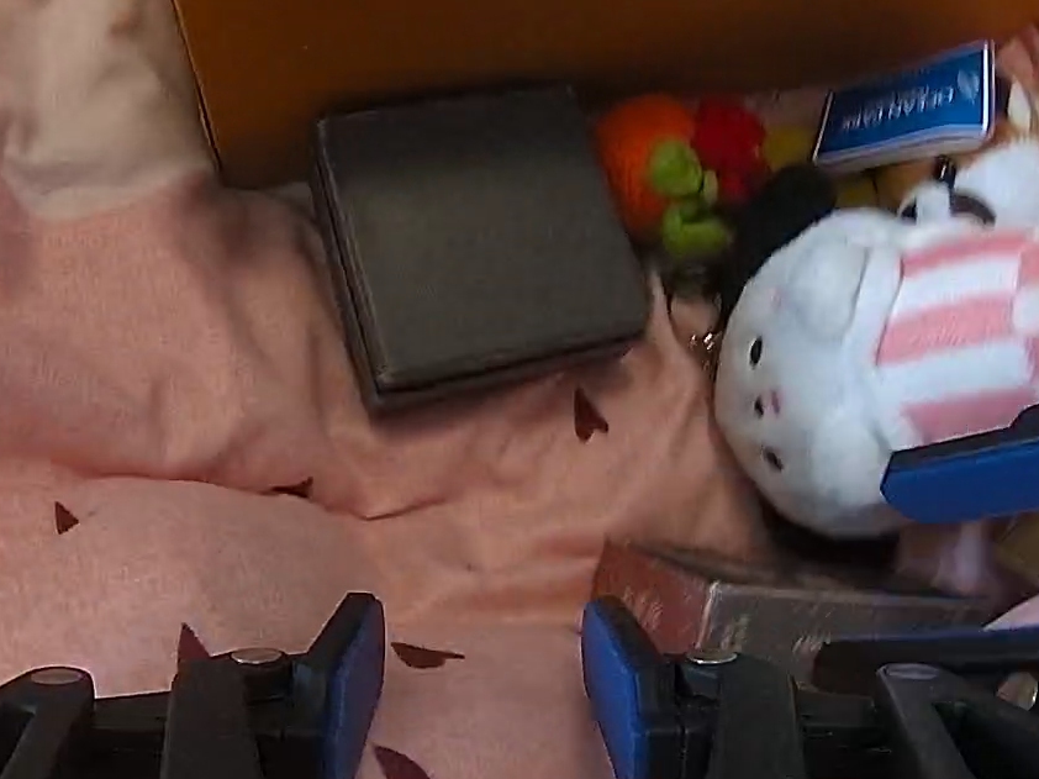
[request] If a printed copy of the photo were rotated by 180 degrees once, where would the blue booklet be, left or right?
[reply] left
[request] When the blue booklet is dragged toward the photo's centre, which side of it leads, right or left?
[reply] left
